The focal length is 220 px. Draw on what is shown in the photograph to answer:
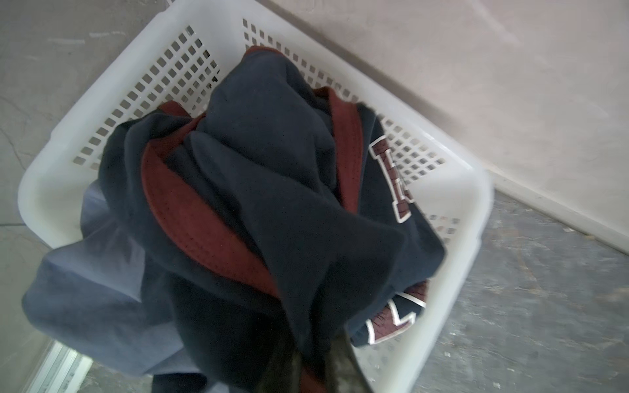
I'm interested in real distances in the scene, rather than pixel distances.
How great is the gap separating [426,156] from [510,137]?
130 mm

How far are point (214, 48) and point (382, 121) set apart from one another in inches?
8.48

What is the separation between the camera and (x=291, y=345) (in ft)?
0.228

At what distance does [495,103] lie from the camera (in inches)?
9.19

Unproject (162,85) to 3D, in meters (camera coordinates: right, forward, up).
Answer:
(-0.164, 0.237, 0.106)

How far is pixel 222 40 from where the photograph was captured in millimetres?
260

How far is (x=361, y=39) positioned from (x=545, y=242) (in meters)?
0.364

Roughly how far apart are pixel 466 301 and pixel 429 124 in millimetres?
231

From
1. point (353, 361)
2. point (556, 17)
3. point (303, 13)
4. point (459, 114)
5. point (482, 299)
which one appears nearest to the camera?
point (353, 361)

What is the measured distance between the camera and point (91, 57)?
0.210 metres

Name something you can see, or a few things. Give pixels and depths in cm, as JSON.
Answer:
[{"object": "basket", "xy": [472, 210], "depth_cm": 20.6}]

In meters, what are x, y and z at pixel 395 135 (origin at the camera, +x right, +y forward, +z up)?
(0.087, 0.237, 0.056)

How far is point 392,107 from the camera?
0.220 metres

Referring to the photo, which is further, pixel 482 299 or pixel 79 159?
pixel 482 299

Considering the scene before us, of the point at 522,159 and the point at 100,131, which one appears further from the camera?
the point at 522,159

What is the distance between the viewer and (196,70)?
26.7 centimetres

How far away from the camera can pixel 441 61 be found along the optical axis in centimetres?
21.7

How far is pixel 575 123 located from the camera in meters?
0.218
